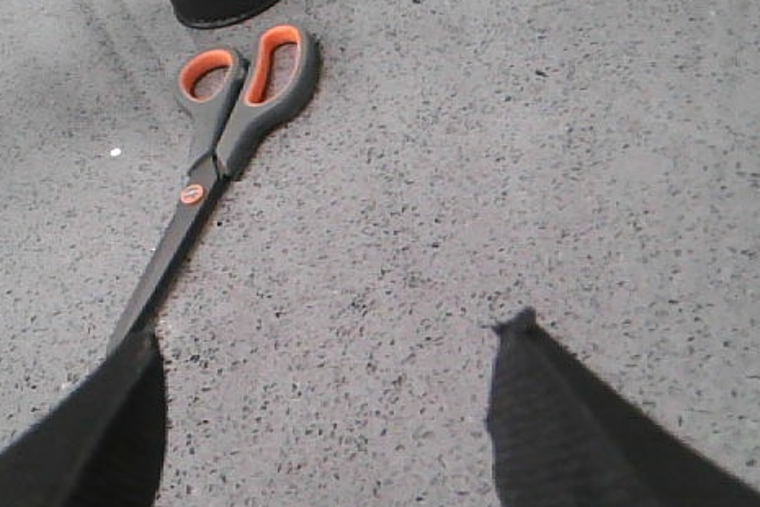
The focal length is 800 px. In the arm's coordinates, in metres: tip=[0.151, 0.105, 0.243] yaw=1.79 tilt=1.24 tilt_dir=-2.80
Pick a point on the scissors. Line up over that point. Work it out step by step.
Scissors: at (236, 118)
Where the gripper would land: below the picture
Error right in the picture: about -0.087 m
Error up in the picture: about 0.239 m
Picture right, in the arm's axes = (cos(yaw), sin(yaw)) = (cos(1.79), sin(1.79)) = (-0.217, 0.976)
Picture up, in the arm's axes = (-sin(yaw), cos(yaw)) = (-0.976, -0.217)
Move = error right * picture right + error up * picture up = -0.087 * (-0.217, 0.976) + 0.239 * (-0.976, -0.217) = (-0.214, -0.137) m
Goal = tip + move = (0.151, 0.105) + (-0.214, -0.137) = (-0.063, -0.032) m
Length of the move = sqrt((-0.214)^2 + (-0.137)^2) = 0.254 m
Lined up before the move (within 0.02 m)? 0.254 >= 0.02, so no
